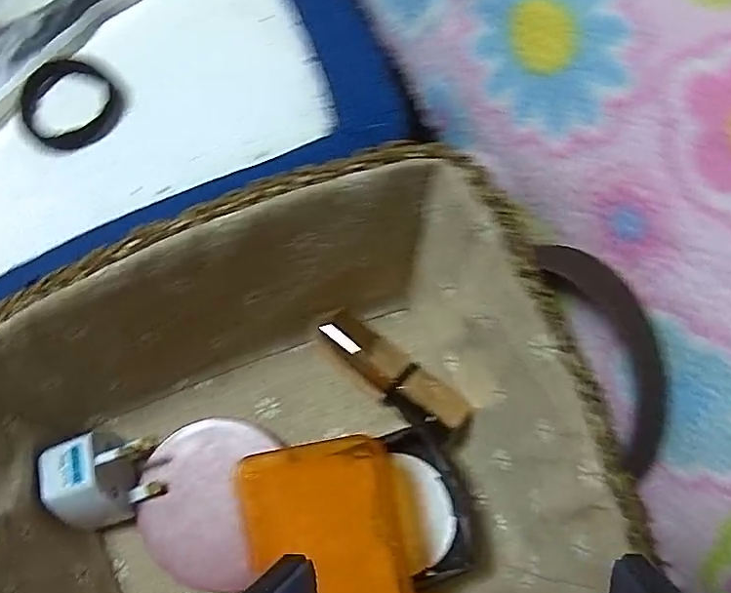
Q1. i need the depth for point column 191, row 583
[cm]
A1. 29 centimetres.

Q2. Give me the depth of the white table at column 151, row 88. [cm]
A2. 32 centimetres.

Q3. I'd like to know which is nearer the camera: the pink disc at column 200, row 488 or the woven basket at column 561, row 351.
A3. The woven basket.

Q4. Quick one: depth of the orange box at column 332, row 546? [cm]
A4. 27 centimetres.

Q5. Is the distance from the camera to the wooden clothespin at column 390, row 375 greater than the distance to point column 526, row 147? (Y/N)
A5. Y.

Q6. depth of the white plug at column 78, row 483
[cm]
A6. 28 centimetres.

